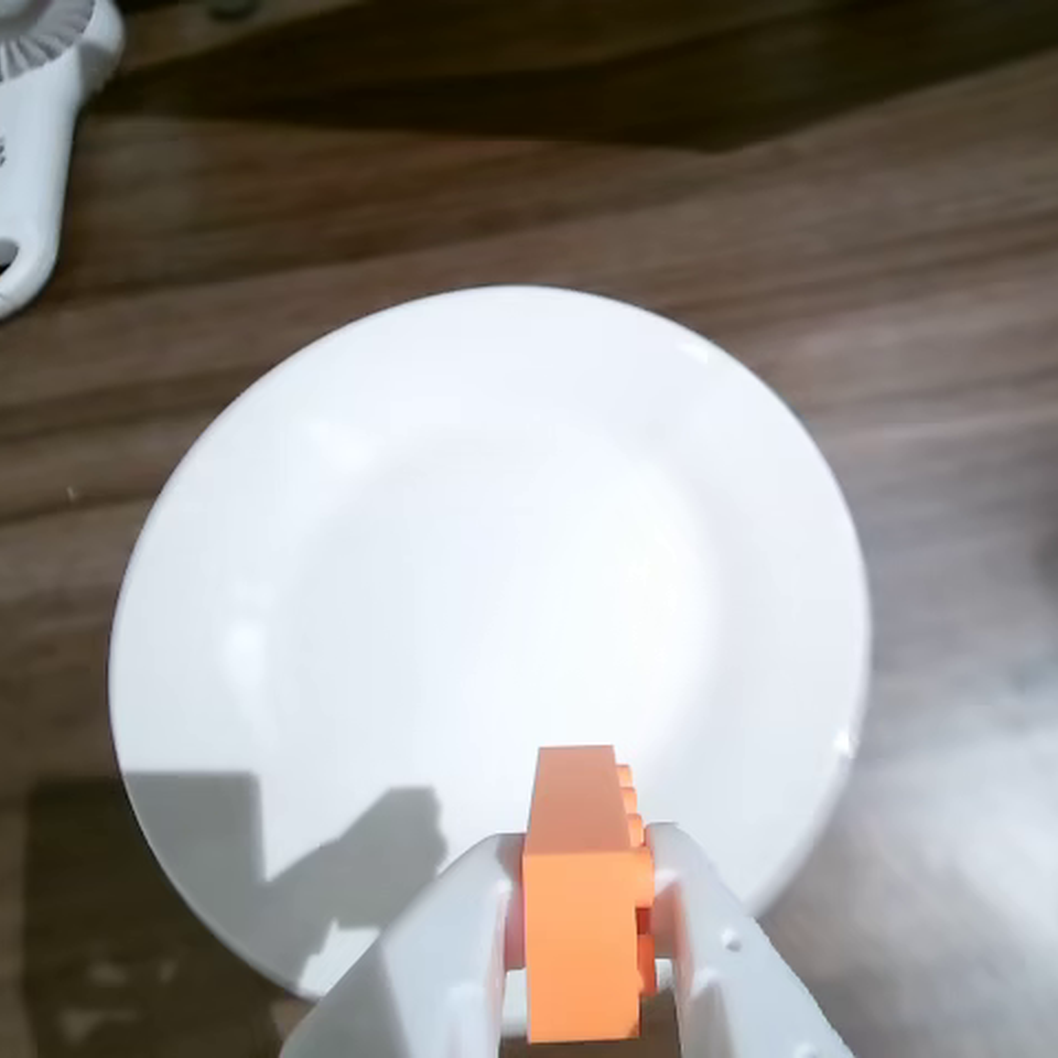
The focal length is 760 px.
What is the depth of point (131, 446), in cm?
24.1
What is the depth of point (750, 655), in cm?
18.1
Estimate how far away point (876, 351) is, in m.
0.228
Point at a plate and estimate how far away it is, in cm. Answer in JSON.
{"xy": [501, 523], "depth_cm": 21.3}
